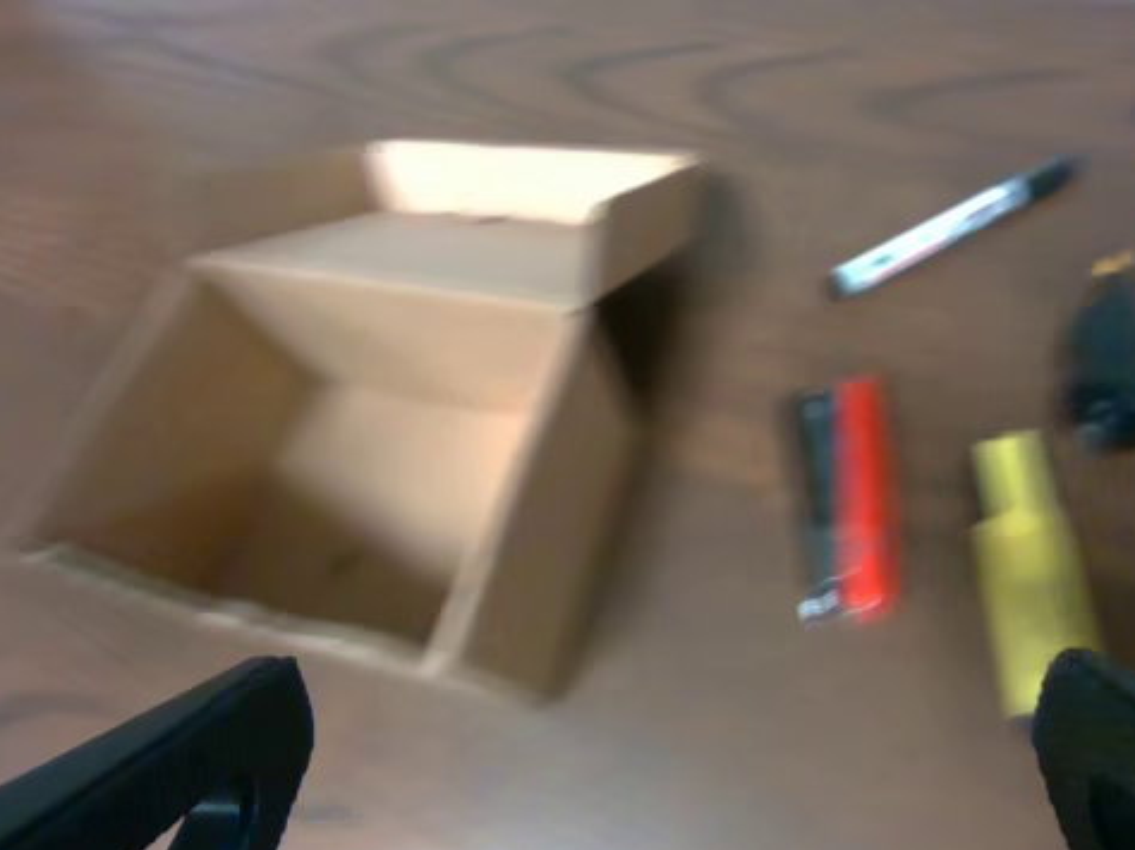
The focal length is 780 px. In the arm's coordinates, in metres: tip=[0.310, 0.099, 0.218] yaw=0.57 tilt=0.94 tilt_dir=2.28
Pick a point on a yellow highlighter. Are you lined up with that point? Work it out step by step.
Yellow highlighter: at (1035, 590)
Going straight down, the gripper lands at: (776, 804)
Offset right in the image ~ 0.103 m
Offset up in the image ~ 0.073 m
Image right, in the arm's axes = (cos(yaw), sin(yaw)) = (cos(0.57), sin(0.57)) = (0.842, 0.540)
Image up, in the arm's axes = (-sin(yaw), cos(yaw)) = (-0.540, 0.842)
Move = offset right * image right + offset up * image up = 0.103 * (0.842, 0.540) + 0.073 * (-0.540, 0.842) = (0.047, 0.117) m
Goal = tip + move = (0.310, 0.099) + (0.047, 0.117) = (0.357, 0.216) m
Distance to move = sqrt(0.047**2 + 0.117**2) = 0.126 m
Lined up (within 0.02 m)? 0.126 >= 0.02, so no
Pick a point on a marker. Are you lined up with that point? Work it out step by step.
Marker: at (1030, 187)
Going straight down, the gripper lands at: (776, 804)
Offset right in the image ~ 0.142 m
Offset up in the image ~ 0.276 m
Image right, in the arm's axes = (cos(yaw), sin(yaw)) = (cos(0.57), sin(0.57)) = (0.842, 0.540)
Image up, in the arm's axes = (-sin(yaw), cos(yaw)) = (-0.540, 0.842)
Move = offset right * image right + offset up * image up = 0.142 * (0.842, 0.540) + 0.276 * (-0.540, 0.842) = (-0.029, 0.309) m
Goal = tip + move = (0.310, 0.099) + (-0.029, 0.309) = (0.281, 0.408) m
Distance to move = sqrt((-0.029)**2 + 0.309**2) = 0.310 m
Lined up (within 0.02 m)? 0.310 >= 0.02, so no
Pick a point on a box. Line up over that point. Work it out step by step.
Box: at (338, 477)
Going straight down, the gripper lands at: (776, 804)
Offset right in the image ~ -0.212 m
Offset up in the image ~ 0.149 m
Image right, in the arm's axes = (cos(yaw), sin(yaw)) = (cos(0.57), sin(0.57)) = (0.842, 0.540)
Image up, in the arm's axes = (-sin(yaw), cos(yaw)) = (-0.540, 0.842)
Move = offset right * image right + offset up * image up = -0.212 * (0.842, 0.540) + 0.149 * (-0.540, 0.842) = (-0.259, 0.011) m
Goal = tip + move = (0.310, 0.099) + (-0.259, 0.011) = (0.051, 0.110) m
Distance to move = sqrt((-0.259)**2 + 0.011**2) = 0.259 m
Lined up to begin with (within 0.02 m)? 0.259 >= 0.02, so no
